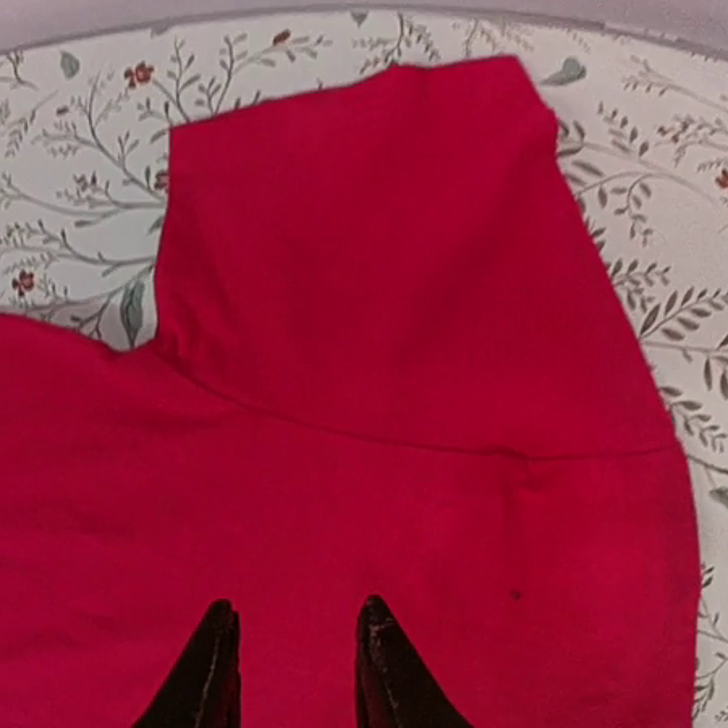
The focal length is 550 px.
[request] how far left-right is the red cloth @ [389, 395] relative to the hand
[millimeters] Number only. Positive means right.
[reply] 35
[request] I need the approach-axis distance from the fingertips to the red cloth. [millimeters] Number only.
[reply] 107
